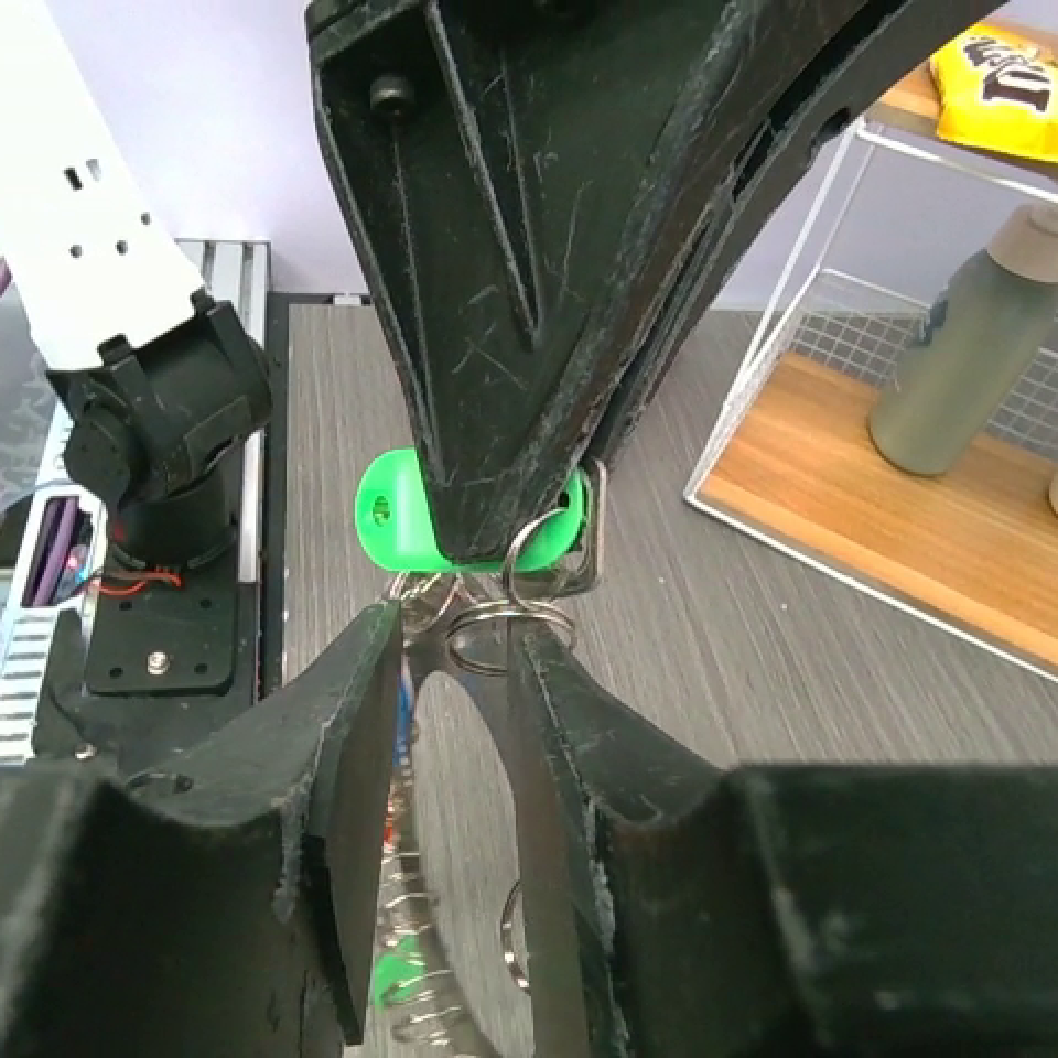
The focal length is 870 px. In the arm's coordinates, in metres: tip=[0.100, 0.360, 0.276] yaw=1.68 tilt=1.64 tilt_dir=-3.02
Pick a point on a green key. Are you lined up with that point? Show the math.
Green key: pixel (391, 519)
Where the gripper would land, going straight down: (449, 632)
Offset right in the picture ≈ -0.012 m
Offset up in the picture ≈ 0.019 m
Picture right, in the arm's axes = (cos(yaw), sin(yaw)) = (cos(1.68), sin(1.68)) = (-0.109, 0.994)
Picture up, in the arm's axes = (-sin(yaw), cos(yaw)) = (-0.994, -0.109)
Move = offset right × picture right + offset up × picture up = -0.012 × (-0.109, 0.994) + 0.019 × (-0.994, -0.109) = (-0.018, -0.014) m
New position = tip + move = (0.100, 0.360) + (-0.018, -0.014) = (0.082, 0.346) m
Length of the move = √((-0.018)² + (-0.014)²) = 0.023 m
Lined up (within 0.02 m)? 0.023 ≥ 0.02, so no
